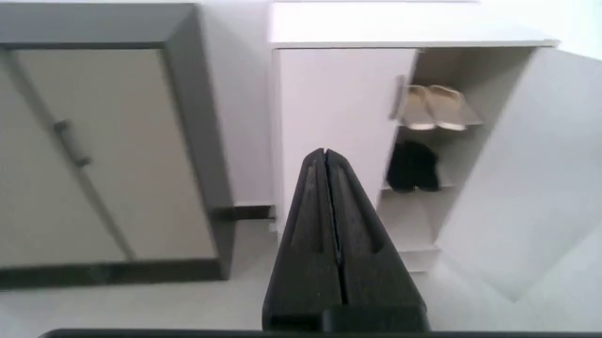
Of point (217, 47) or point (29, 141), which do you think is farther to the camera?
point (217, 47)

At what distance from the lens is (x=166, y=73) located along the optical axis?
0.477 m

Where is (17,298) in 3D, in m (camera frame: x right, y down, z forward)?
(-0.795, 0.354, 0.880)

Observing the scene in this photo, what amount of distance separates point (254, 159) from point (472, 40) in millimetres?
631

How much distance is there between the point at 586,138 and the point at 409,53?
12.78 inches

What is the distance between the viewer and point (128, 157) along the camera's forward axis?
0.583m

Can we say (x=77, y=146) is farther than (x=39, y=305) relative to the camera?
No

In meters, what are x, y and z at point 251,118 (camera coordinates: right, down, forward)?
(-0.127, -0.147, 0.839)

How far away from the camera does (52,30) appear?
48.6 centimetres

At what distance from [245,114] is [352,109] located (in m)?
0.371

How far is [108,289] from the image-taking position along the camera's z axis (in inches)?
35.27

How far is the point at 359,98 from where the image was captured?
1.738 ft

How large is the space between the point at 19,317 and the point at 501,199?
1251 millimetres

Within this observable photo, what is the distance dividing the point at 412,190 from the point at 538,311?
1.784ft

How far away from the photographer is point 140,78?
480mm

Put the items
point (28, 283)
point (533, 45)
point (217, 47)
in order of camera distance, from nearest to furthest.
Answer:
point (533, 45), point (217, 47), point (28, 283)

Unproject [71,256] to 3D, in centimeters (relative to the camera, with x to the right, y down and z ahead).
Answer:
(-58.4, 21.6, 79.7)

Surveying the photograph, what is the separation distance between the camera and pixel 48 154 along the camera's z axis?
0.574 m

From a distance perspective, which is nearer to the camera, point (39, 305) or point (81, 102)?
point (81, 102)

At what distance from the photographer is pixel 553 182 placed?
569 millimetres

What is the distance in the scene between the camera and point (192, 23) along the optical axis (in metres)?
0.600

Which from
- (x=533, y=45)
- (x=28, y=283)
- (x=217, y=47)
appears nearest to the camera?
(x=533, y=45)

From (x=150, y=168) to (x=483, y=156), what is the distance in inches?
26.66
